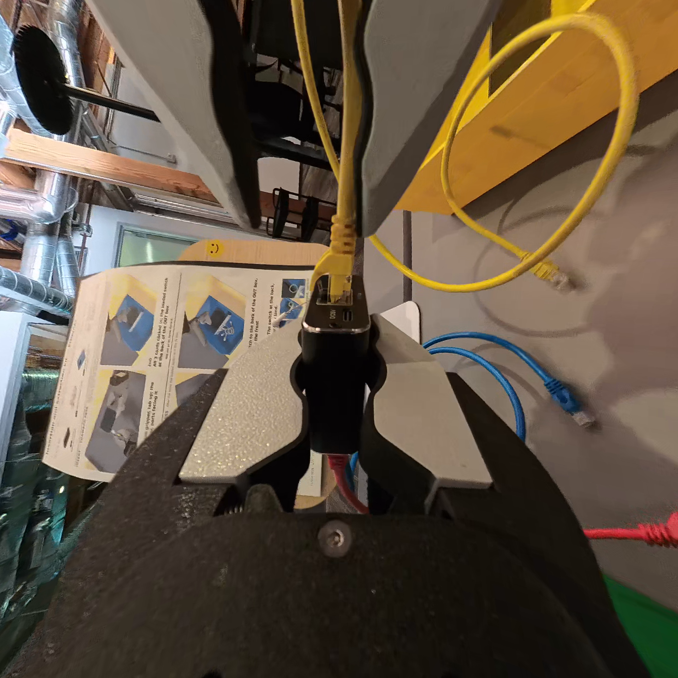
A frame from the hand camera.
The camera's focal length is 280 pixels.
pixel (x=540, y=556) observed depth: 0.05 m.
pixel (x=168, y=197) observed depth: 4.21 m.
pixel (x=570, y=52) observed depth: 0.17 m.
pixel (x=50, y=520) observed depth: 3.06 m.
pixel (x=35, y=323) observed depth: 2.19 m.
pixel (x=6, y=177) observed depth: 2.45 m.
